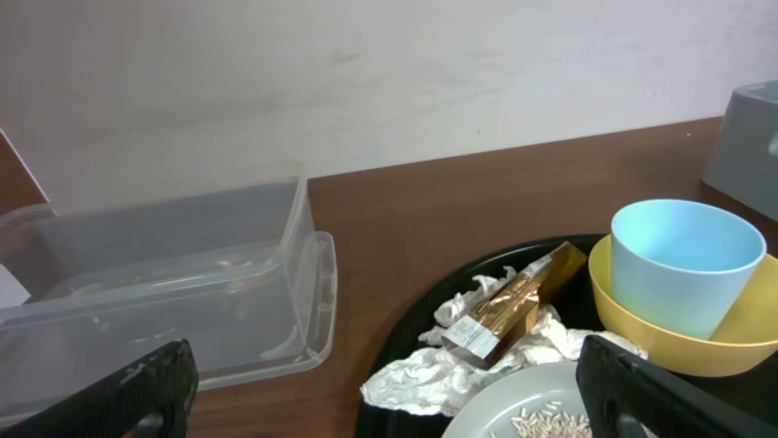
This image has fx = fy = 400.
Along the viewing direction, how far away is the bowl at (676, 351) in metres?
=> 0.23
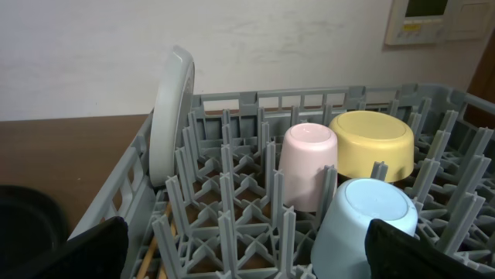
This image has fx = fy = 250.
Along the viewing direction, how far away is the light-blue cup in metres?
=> 0.19
